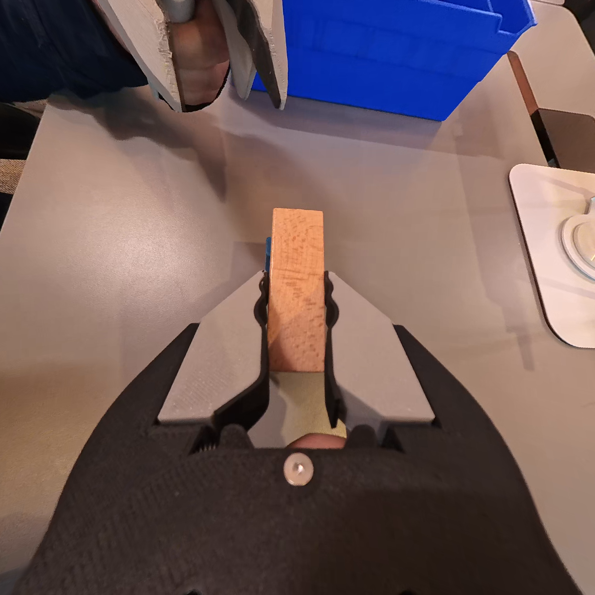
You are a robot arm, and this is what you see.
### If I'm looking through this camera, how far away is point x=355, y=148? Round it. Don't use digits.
Twenty-nine centimetres

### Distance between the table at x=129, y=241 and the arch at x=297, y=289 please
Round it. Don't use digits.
Eighteen centimetres

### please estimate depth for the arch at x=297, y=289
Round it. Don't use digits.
Thirteen centimetres

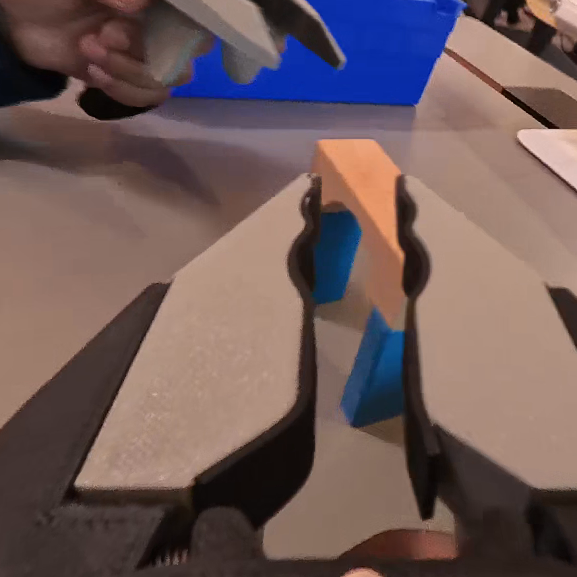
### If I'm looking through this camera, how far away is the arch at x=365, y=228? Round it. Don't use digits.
Twenty-one centimetres

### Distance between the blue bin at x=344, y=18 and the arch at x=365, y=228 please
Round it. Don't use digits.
Twenty-eight centimetres

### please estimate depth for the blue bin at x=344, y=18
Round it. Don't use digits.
Forty-one centimetres

